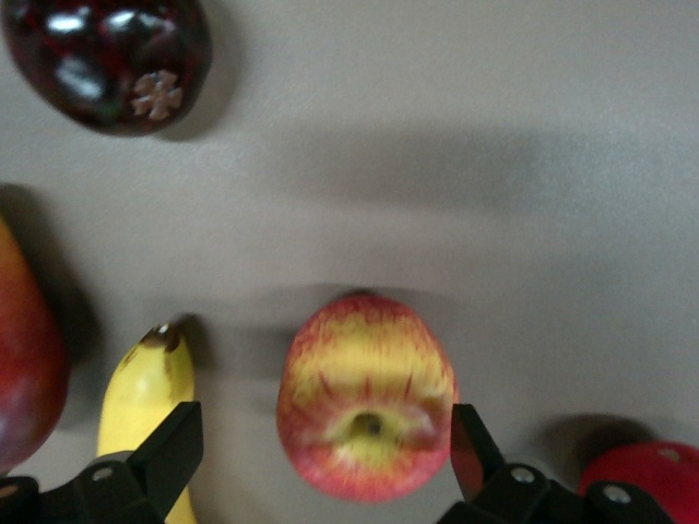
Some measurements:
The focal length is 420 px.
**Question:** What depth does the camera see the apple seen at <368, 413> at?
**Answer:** 147 millimeters.

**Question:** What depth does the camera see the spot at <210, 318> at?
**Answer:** 202 millimeters.

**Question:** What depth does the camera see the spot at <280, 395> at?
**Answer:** 157 millimeters.

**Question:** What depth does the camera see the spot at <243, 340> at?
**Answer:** 205 millimeters.

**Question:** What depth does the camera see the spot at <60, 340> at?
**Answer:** 182 millimeters.

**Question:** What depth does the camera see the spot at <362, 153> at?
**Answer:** 181 millimeters.

